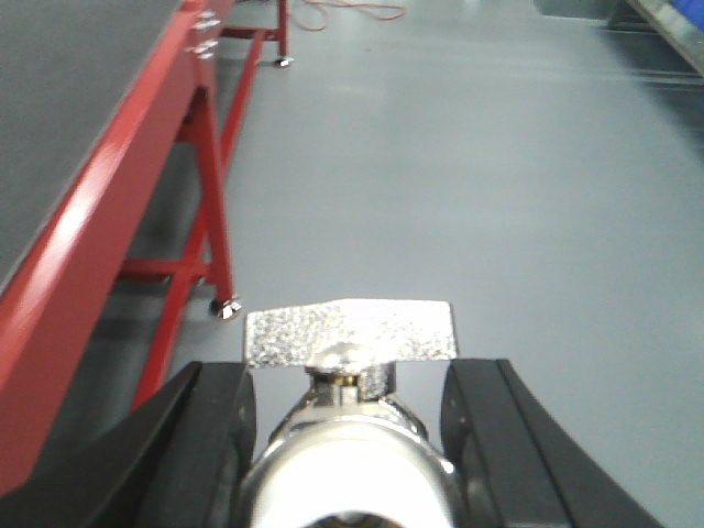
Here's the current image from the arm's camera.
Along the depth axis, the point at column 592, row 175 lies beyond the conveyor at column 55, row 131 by 131 cm.
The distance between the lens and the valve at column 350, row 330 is 15 cm.
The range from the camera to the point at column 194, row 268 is 141 cm.
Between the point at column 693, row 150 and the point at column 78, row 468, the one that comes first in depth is the point at column 78, row 468.
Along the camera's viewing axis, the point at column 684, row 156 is 200 cm out.
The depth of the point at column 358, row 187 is 181 cm.
